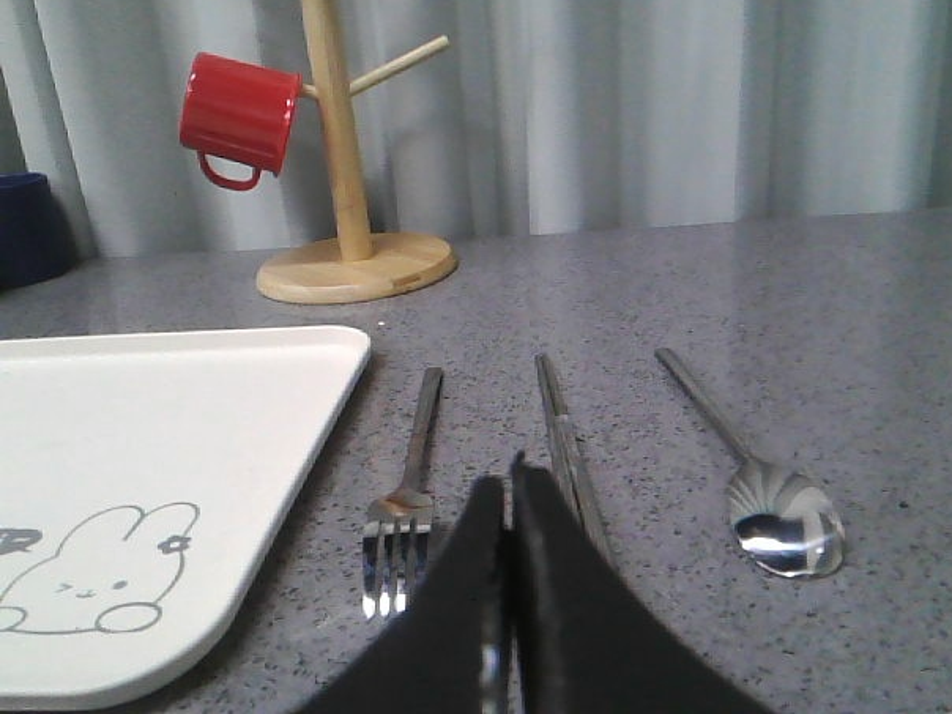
With x increasing rightward, is the step dx from the image centre to the white plate at (x=159, y=453) positive?
Options: no | yes
-> no
Using pixel coordinates with the origin at the top-left corner, does the slim silver utensil at (x=569, y=462) have a larger x value than the spoon at (x=785, y=524)?
Options: yes | no
-> no
Should someone push the spoon at (x=785, y=524) rightward, as the camera sees it, to bring it within the gripper's reach?
Options: yes | no
-> no
Which edge should a side-to-side scan start from, left or right, if the fork at (x=401, y=516) is meant to come ahead of the slim silver utensil at (x=569, y=462)?
Options: right | left
-> left
